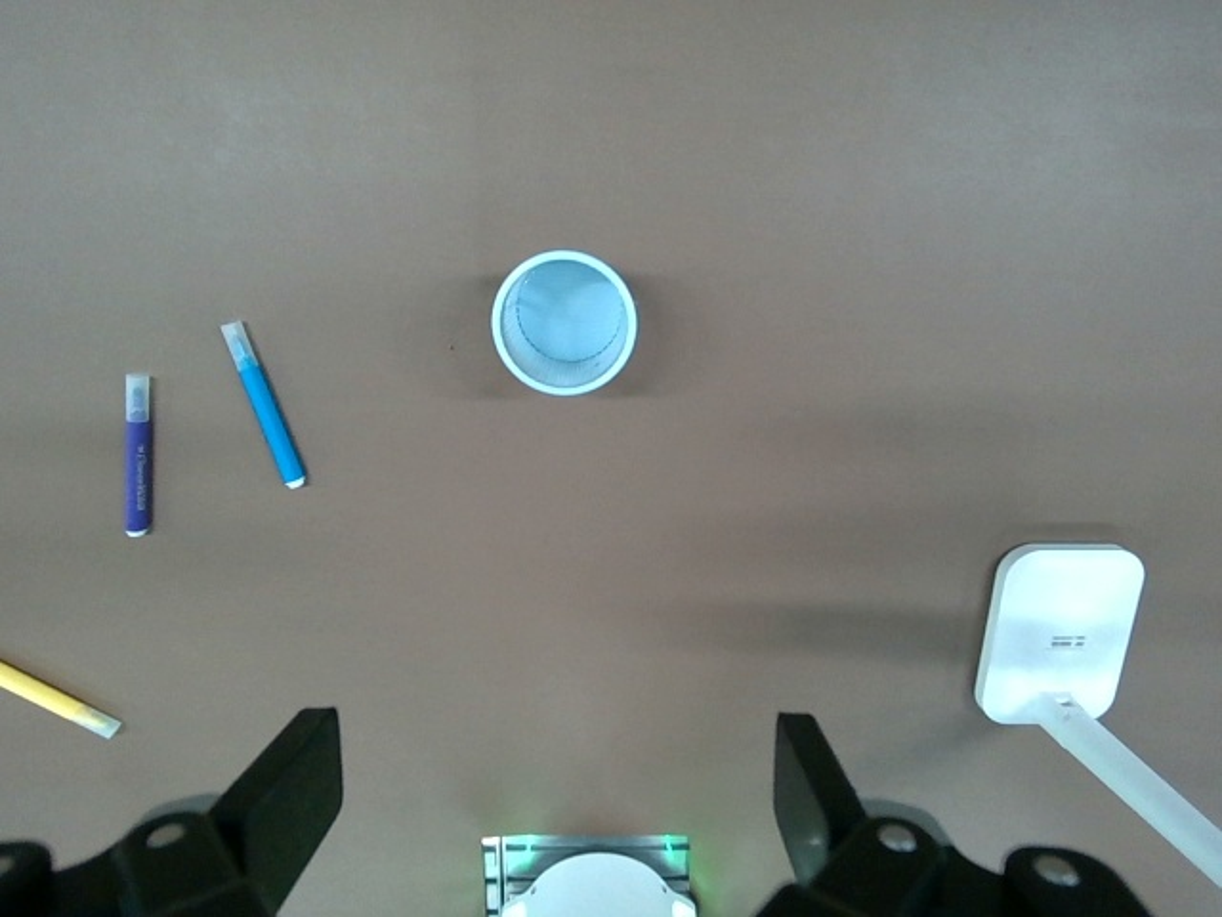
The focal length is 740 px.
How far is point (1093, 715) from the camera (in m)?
0.64
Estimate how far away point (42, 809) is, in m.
0.67
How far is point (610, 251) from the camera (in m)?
0.54
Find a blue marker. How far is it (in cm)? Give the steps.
Position in the image: (252, 377)
Edge pixels: (230, 324), (298, 486)
Apparent size = sqrt((298 - 230)^2 + (486 - 324)^2) = 176 px
Physical size: about 13.2 cm
Depth = focal length * physical size / apparent size = 740 * 13.2 / 176 = 55.5 cm
